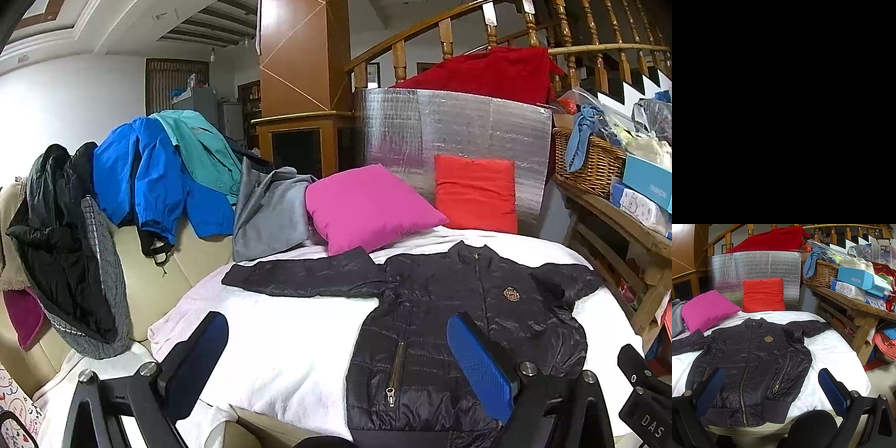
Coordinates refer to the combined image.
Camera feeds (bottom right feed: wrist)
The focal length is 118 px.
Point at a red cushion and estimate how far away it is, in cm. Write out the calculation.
Pixel: (763, 295)
Edges: (743, 296), (783, 294)
Span in the image = sqrt((783 - 743)**2 + (296 - 294)**2) = 40 px
True span ~ 39.5 cm
Depth = focal length * true span / span in the image = 118 * 39.5 / 40 = 116.5 cm
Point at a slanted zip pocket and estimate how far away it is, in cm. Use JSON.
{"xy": [781, 376], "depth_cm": 38.2}
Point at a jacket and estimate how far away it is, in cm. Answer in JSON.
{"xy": [753, 362], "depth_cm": 45.3}
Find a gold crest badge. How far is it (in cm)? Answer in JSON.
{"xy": [768, 339], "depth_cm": 60.3}
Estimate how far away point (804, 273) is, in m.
0.787
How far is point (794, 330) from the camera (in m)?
0.538
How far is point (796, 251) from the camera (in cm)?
96.4
